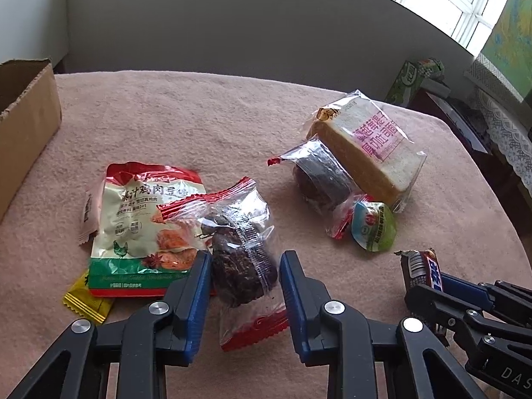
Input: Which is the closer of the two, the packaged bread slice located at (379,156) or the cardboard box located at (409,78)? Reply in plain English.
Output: Going with the packaged bread slice.
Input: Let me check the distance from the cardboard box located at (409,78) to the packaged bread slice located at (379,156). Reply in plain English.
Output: Best guess: 0.808m.
